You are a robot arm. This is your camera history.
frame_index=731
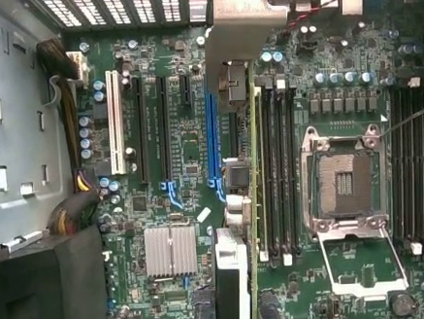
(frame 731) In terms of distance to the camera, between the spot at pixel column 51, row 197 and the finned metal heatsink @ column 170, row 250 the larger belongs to the finned metal heatsink @ column 170, row 250.
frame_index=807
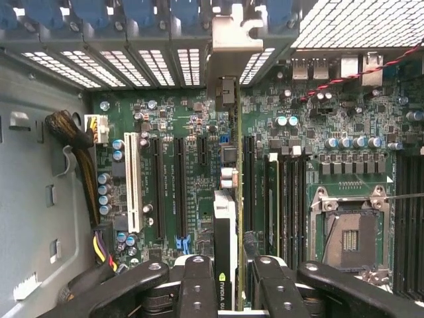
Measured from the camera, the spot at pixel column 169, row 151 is 23 cm away.
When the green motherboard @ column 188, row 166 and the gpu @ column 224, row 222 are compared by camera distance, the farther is the green motherboard.
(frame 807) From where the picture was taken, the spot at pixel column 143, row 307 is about 9 cm away.
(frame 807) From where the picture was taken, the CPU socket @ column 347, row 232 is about 24 cm away.
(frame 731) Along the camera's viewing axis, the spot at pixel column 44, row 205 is 27 cm out.
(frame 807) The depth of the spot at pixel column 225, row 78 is 13 cm.
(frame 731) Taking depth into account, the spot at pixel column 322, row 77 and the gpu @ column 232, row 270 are 25 cm apart.
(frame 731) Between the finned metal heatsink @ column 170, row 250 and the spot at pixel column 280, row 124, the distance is 14 cm.
